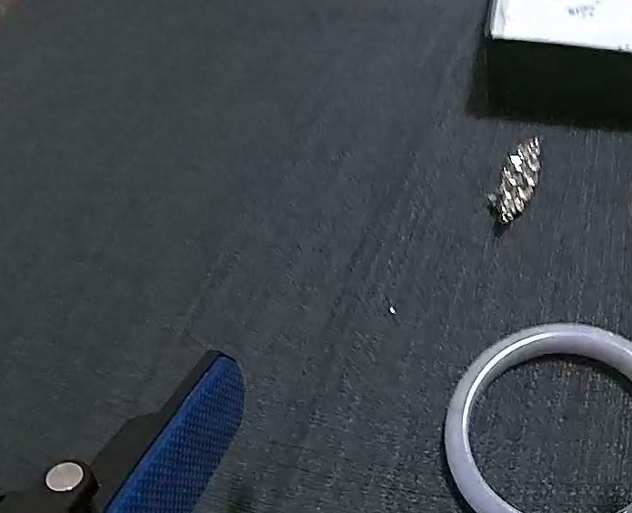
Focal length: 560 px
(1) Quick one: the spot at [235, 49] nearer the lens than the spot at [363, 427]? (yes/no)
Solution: no
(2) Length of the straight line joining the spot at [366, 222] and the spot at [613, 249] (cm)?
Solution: roughly 9.1 cm
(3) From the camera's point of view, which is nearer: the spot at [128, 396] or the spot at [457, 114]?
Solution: the spot at [128, 396]
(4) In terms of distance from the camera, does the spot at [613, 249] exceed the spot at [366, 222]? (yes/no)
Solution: no
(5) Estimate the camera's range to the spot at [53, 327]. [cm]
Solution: roughly 21.0 cm
